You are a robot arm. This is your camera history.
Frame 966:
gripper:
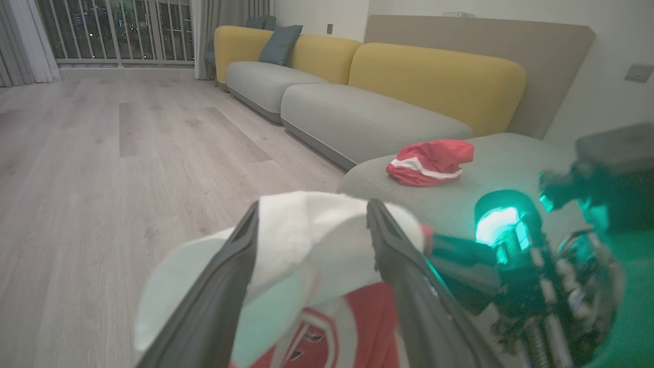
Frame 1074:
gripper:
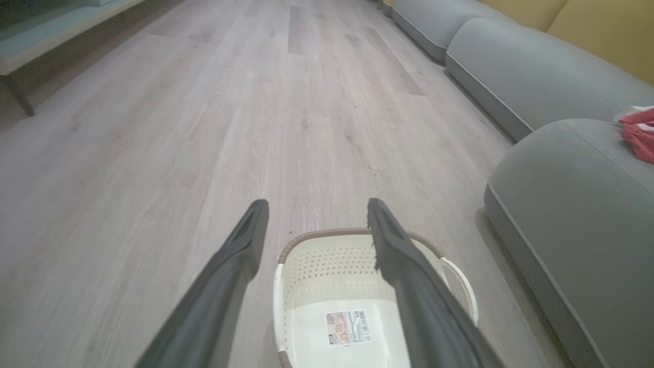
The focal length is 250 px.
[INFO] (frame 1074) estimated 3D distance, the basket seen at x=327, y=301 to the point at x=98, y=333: 41 cm.
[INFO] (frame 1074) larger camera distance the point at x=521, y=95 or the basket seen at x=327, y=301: The point at x=521, y=95.
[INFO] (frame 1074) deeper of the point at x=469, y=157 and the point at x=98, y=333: The point at x=469, y=157.
